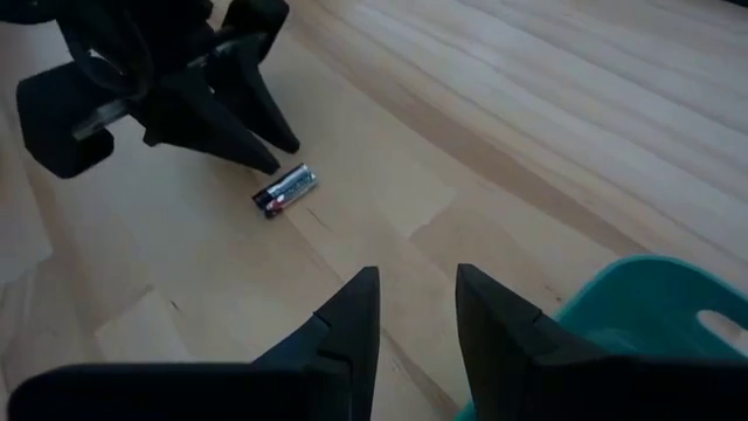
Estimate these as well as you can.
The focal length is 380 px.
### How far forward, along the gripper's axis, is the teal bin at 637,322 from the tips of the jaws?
2.0 inches

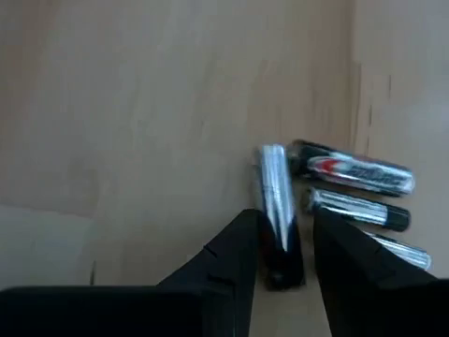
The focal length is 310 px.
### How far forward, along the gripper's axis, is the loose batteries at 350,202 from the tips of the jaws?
0.3 inches

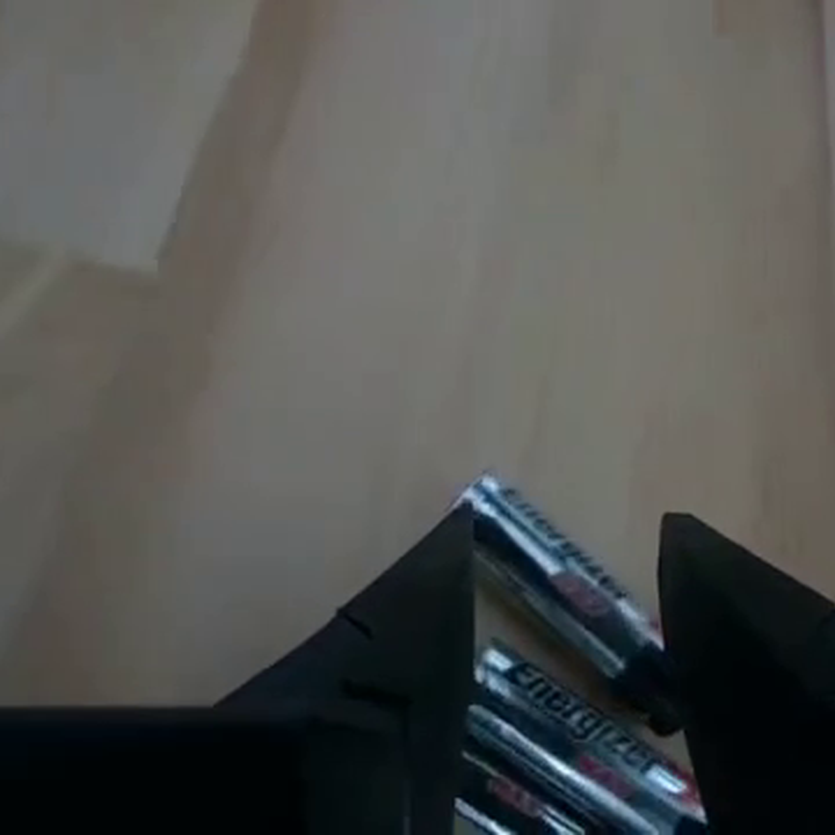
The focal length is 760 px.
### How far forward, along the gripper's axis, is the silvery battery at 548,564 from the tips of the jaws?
0.4 inches

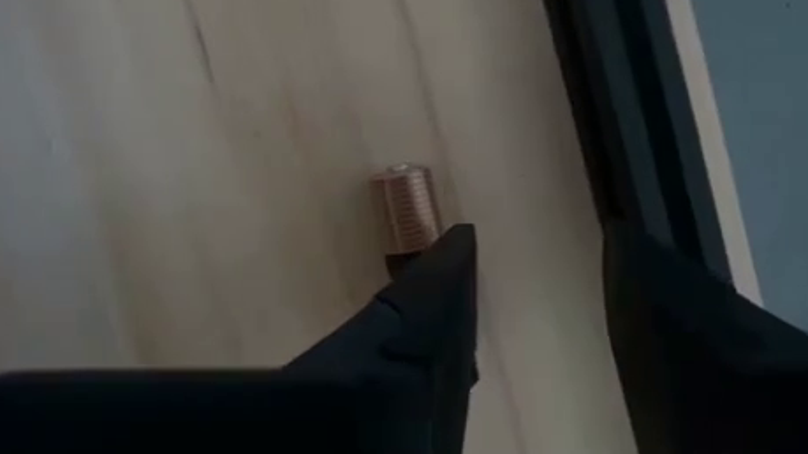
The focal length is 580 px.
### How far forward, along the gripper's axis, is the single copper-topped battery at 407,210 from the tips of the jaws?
0.6 inches

